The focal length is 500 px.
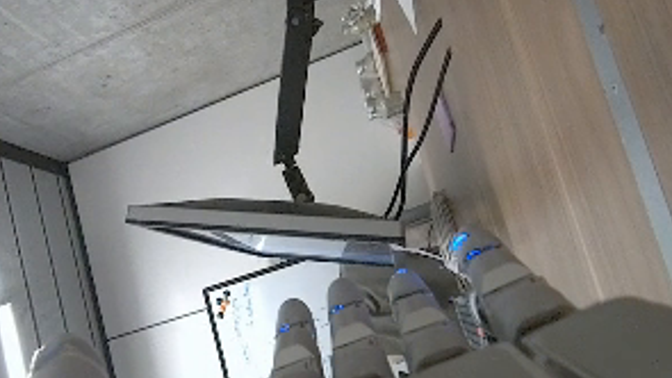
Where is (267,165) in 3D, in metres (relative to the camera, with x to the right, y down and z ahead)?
(-0.337, -0.095, 2.391)

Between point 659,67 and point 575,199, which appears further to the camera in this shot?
point 575,199

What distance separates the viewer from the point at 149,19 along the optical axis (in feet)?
5.661

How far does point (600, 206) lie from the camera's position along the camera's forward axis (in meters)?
0.316

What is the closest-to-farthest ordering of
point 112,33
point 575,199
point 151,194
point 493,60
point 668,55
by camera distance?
point 668,55 → point 575,199 → point 493,60 → point 112,33 → point 151,194

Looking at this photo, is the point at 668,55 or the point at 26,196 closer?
the point at 668,55

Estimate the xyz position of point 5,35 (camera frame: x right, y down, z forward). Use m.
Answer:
(-1.039, -0.442, 1.508)

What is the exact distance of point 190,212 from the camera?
647mm

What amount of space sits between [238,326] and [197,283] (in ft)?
1.291

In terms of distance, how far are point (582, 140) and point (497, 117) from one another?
15.7cm

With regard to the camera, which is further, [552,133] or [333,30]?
[333,30]

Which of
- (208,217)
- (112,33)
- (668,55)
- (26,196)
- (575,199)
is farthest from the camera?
(26,196)

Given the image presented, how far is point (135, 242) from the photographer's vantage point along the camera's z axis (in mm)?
2365

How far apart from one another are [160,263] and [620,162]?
7.585 feet

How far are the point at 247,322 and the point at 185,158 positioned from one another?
33.29 inches

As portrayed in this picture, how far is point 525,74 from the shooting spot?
0.382 metres

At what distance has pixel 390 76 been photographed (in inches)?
58.35

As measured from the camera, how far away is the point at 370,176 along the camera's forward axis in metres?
2.339

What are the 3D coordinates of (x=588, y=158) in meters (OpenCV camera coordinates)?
(0.139, -0.013, 0.315)

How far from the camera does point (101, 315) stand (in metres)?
2.316

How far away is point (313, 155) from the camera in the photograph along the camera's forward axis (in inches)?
93.62

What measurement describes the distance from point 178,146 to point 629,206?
235.5cm

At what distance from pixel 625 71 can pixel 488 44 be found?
197 mm
